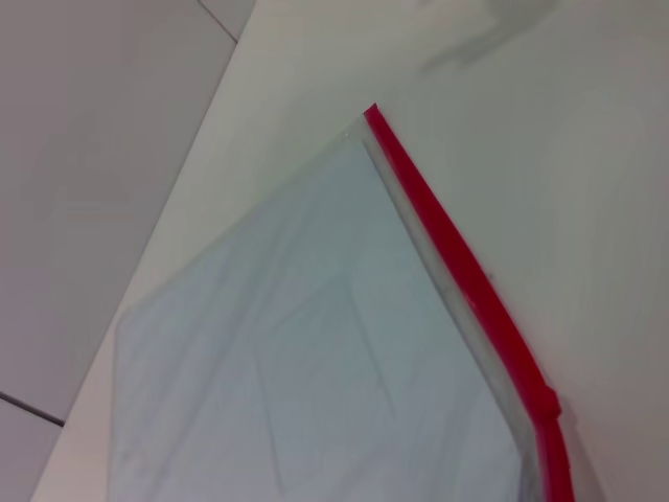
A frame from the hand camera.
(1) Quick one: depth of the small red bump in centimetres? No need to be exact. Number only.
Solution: 21
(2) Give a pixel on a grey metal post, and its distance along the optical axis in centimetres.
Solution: Not in this picture
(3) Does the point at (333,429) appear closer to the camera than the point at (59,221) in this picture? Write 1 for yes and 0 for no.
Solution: 1
